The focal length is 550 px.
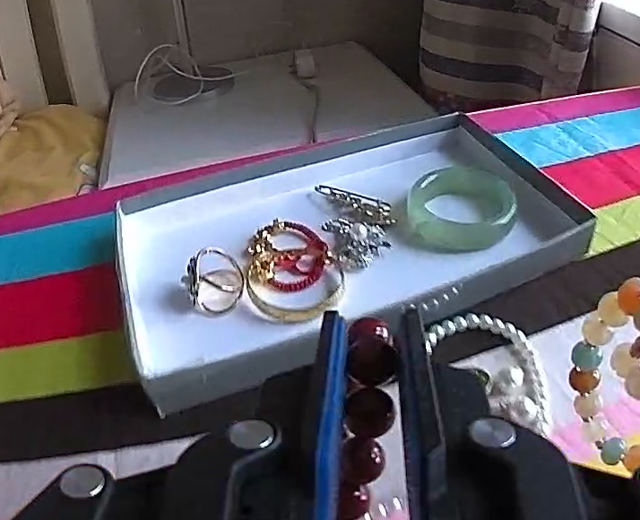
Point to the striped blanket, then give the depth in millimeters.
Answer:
(17,321), 343 millimeters

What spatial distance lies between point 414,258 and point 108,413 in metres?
0.214

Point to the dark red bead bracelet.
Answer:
(367, 437)

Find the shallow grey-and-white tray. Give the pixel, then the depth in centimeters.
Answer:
[160,348], 31.8 centimeters

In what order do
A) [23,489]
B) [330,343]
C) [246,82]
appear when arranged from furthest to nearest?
[246,82]
[23,489]
[330,343]

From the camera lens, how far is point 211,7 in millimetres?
994

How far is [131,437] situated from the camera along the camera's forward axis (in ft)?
0.896

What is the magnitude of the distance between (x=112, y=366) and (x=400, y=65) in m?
1.040

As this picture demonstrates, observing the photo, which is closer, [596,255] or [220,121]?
[596,255]

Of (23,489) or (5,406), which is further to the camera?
(5,406)

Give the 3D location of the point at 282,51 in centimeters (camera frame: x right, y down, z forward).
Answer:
(-8.2, -42.8, 108.8)

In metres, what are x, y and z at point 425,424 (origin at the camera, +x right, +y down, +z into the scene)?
(0.016, 0.027, 0.086)

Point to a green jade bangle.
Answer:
(462,209)

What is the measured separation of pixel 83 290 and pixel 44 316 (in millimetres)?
35

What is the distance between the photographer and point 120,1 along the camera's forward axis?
0.932 m

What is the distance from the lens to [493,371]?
0.946 feet

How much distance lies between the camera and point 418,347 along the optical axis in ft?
0.352

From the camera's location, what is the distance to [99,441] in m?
0.271

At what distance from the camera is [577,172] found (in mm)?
425

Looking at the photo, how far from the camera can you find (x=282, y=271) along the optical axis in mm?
361

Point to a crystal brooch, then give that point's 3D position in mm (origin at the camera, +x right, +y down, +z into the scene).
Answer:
(362, 236), at (28, -16, 363)

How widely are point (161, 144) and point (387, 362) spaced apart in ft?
2.509

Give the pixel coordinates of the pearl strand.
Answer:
[501, 375]
